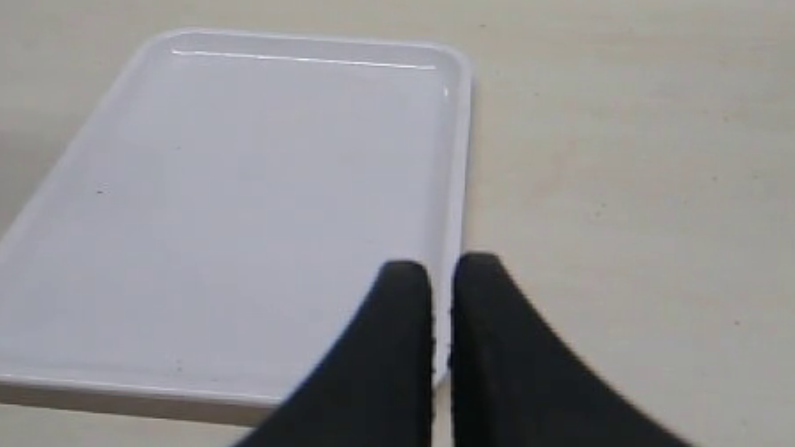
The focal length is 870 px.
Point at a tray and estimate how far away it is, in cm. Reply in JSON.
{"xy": [208, 233], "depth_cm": 41.4}
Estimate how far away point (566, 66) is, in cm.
55.2
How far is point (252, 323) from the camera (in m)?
0.369
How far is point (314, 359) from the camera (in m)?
0.354
